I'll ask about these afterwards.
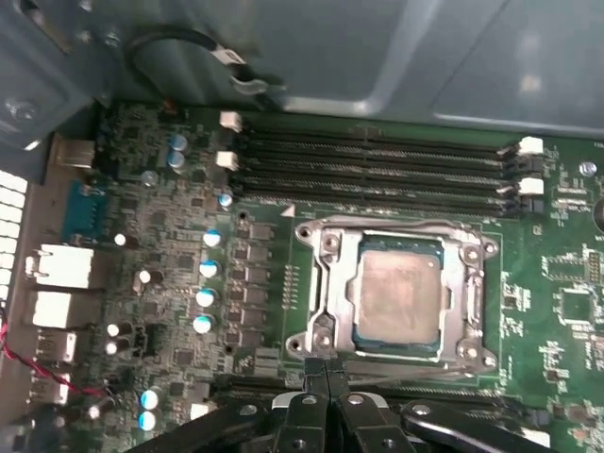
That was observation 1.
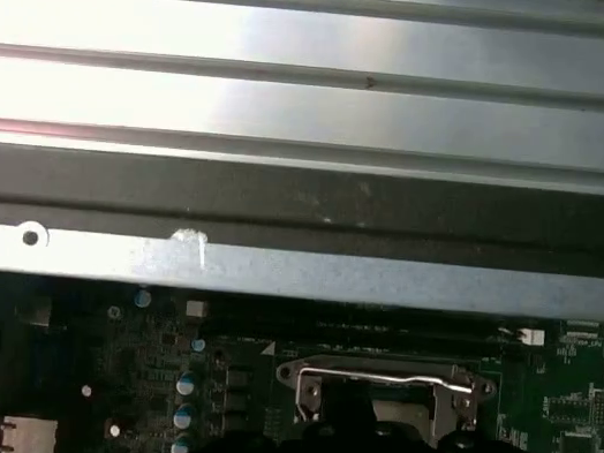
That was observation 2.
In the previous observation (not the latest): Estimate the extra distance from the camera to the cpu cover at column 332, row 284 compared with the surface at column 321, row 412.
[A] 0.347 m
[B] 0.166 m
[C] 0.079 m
C
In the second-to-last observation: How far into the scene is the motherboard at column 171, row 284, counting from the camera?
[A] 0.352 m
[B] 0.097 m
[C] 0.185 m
C
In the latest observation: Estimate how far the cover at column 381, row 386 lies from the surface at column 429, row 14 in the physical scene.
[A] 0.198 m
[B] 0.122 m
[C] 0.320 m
A
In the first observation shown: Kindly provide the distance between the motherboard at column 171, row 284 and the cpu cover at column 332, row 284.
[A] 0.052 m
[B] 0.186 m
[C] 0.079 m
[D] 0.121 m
C
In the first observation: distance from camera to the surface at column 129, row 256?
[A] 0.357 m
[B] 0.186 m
B
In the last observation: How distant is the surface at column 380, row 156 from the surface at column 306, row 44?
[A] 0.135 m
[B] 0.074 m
B
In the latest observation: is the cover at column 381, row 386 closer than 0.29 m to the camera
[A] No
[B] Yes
B
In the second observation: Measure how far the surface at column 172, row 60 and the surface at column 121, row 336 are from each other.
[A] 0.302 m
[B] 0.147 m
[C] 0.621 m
B
